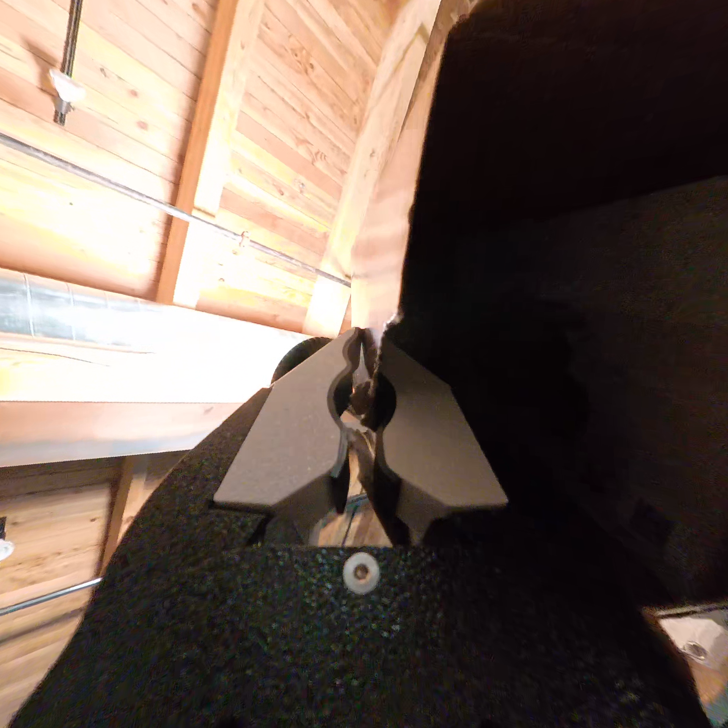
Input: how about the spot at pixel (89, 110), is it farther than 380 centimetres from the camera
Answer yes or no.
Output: No
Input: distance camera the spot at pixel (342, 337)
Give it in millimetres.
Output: About 124 millimetres
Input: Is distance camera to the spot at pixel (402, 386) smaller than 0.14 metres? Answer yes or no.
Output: Yes
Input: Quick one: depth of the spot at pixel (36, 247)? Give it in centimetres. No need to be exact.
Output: About 167 centimetres
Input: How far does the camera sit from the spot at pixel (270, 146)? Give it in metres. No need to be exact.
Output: About 2.30 metres
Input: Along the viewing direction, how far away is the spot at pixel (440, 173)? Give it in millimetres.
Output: About 121 millimetres
